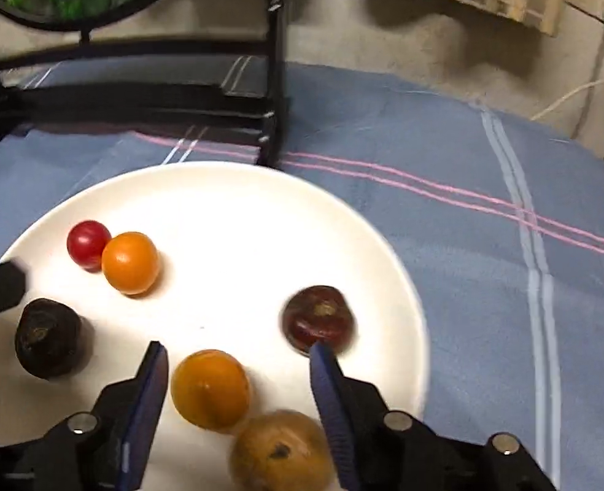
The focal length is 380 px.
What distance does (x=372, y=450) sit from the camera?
7.0cm

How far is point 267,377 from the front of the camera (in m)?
0.189

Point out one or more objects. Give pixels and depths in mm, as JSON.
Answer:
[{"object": "loose orange", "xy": [210, 388], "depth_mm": 147}]

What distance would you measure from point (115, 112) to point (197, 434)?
0.291 metres

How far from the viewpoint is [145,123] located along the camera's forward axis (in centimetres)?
34.1

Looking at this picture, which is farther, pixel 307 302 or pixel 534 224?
pixel 534 224

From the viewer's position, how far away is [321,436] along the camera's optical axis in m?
0.144

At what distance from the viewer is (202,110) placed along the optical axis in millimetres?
302

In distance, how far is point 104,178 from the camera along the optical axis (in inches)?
11.17

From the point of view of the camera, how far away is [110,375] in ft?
0.581

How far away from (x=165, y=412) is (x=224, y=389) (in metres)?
0.048

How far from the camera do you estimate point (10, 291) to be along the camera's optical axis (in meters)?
0.104

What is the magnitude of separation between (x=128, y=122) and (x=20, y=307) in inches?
8.04

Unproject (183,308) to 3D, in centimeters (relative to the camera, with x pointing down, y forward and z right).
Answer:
(3.7, 21.2, -6.9)

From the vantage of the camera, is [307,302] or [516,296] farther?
[516,296]

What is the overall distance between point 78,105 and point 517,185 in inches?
16.63

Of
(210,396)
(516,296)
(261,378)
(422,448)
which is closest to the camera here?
(422,448)

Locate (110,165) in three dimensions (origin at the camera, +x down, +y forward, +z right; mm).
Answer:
(-72, 295, -166)
